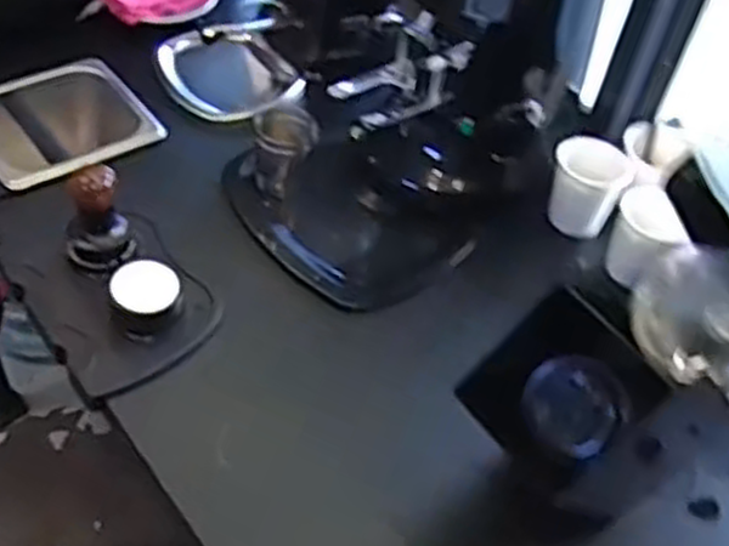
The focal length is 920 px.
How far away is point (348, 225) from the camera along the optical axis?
1.468m

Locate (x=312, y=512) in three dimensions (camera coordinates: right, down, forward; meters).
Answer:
(-0.042, 0.194, 0.747)

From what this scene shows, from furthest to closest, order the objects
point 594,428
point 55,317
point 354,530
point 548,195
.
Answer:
point 548,195 > point 55,317 > point 354,530 > point 594,428

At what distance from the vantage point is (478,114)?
0.895 meters

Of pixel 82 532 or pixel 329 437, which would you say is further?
pixel 82 532

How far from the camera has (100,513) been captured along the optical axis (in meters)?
1.677

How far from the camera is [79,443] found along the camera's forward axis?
175.3cm

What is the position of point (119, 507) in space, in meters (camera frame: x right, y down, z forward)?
(-0.450, 0.432, 1.687)

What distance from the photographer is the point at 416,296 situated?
0.859m

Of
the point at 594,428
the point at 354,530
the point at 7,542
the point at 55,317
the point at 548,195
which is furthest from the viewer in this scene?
the point at 7,542

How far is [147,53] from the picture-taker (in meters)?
1.095

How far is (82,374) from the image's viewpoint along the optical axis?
0.778 metres

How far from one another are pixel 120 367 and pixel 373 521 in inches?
9.89

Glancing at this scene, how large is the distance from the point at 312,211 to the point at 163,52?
442 millimetres

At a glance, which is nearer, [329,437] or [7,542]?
[329,437]

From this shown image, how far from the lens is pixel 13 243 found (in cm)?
86.6

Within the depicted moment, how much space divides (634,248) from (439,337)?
20.3 cm

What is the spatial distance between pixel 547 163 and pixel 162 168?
1.313 feet

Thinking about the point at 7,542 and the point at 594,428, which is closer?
the point at 594,428

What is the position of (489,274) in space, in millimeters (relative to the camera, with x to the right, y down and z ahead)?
(119, 2, 885)

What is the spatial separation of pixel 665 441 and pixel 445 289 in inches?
9.21

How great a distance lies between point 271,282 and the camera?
2.795 ft

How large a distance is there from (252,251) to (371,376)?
18.0cm
